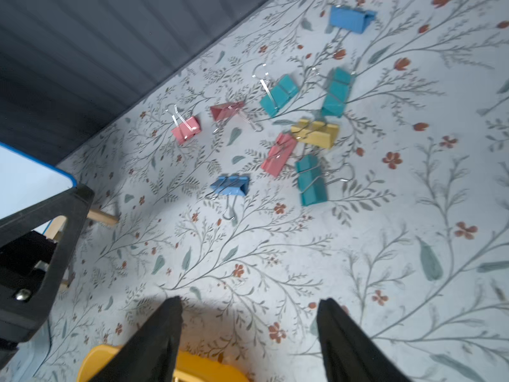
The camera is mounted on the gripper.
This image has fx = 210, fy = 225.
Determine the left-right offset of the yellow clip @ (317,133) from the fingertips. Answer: Maybe 73 millimeters to the right.
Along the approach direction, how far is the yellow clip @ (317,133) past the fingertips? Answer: Around 184 millimeters to go.
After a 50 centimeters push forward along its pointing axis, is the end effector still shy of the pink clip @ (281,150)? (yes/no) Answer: no
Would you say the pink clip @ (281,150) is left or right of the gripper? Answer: right
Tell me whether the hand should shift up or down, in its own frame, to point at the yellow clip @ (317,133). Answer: It's up in the gripper's frame.
